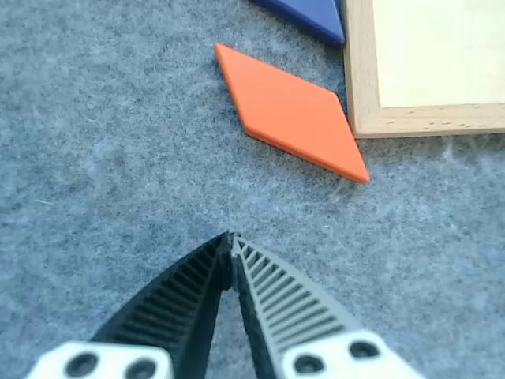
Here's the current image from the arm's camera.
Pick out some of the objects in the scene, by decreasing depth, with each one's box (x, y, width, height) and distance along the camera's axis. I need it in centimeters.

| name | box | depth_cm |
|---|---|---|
| wooden tray | [342, 0, 163, 137] | 13.5 |
| orange parallelogram tile | [215, 43, 155, 140] | 12.6 |

